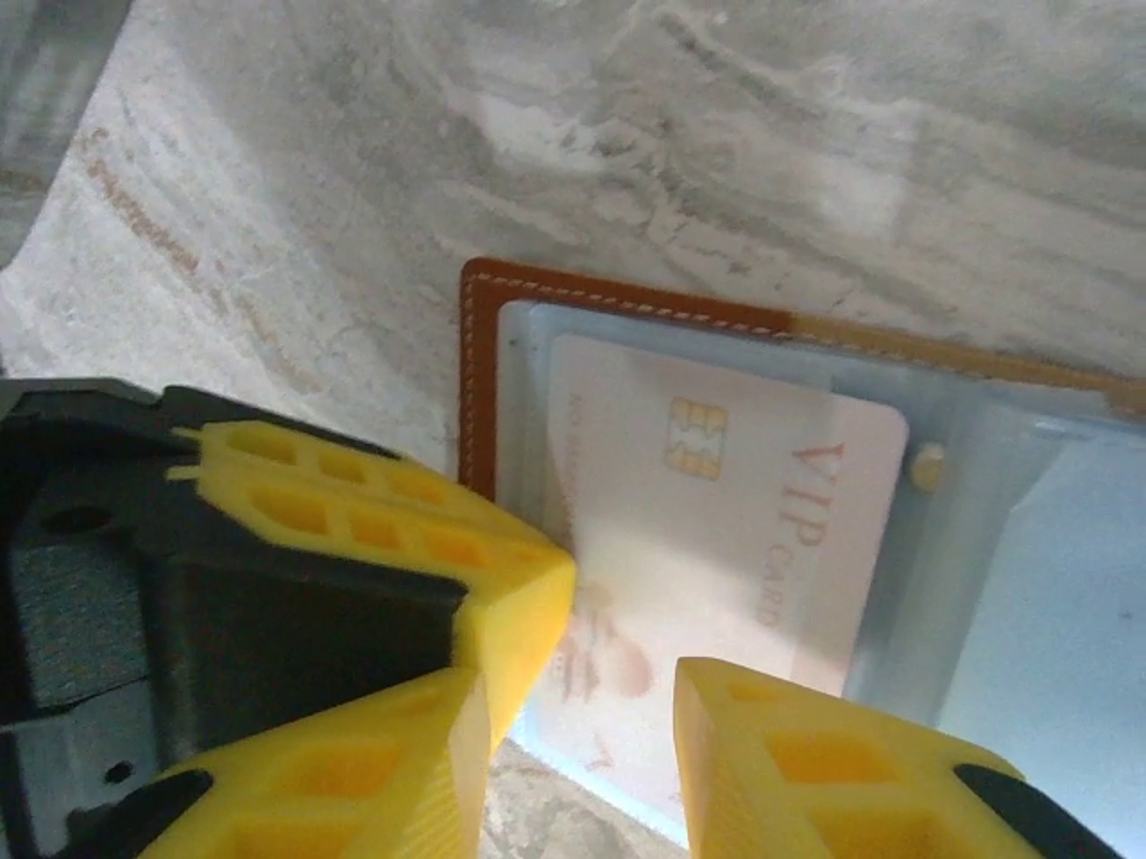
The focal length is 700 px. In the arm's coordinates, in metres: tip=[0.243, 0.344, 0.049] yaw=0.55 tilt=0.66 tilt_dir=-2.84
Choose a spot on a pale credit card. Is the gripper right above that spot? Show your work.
Pale credit card: pixel (752, 475)
Spot straight below the gripper: (682, 606)
Error right in the image ≈ 0.011 m
Error up in the image ≈ 0.025 m
Image right, in the arm's axes = (cos(yaw), sin(yaw)) = (cos(0.55), sin(0.55)) = (0.853, 0.523)
Image up, in the arm's axes = (-sin(yaw), cos(yaw)) = (-0.523, 0.853)
Move = error right × image right + error up × image up = 0.011 × (0.853, 0.523) + 0.025 × (-0.523, 0.853) = (-0.004, 0.027) m
Target = tip + move = (0.243, 0.344) + (-0.004, 0.027) = (0.239, 0.371) m
Distance to move = √((-0.004)² + 0.027²) = 0.027 m
Lined up (within 0.02 m)? 0.027 ≥ 0.02, so no
